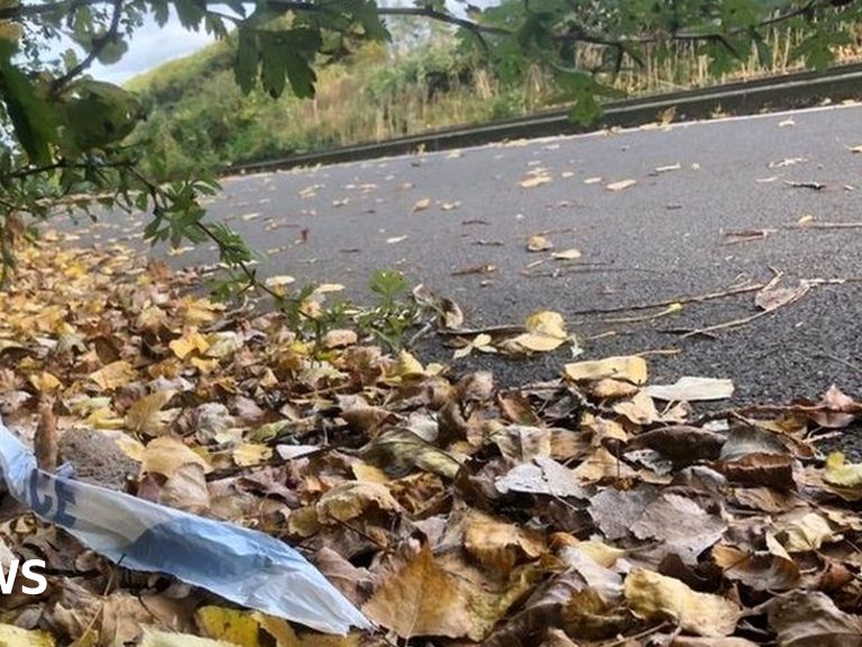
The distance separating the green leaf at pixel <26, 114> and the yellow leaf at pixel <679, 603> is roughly 51 cm.
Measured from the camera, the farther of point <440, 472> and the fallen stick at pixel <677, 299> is the fallen stick at pixel <677, 299>.
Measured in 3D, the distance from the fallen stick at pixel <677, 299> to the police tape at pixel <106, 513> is 88 cm.
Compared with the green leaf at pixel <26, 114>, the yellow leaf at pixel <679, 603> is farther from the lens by 19 cm.
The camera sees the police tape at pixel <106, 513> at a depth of 111 cm.
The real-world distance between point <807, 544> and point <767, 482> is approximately 10 cm.
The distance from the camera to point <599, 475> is 120 cm.
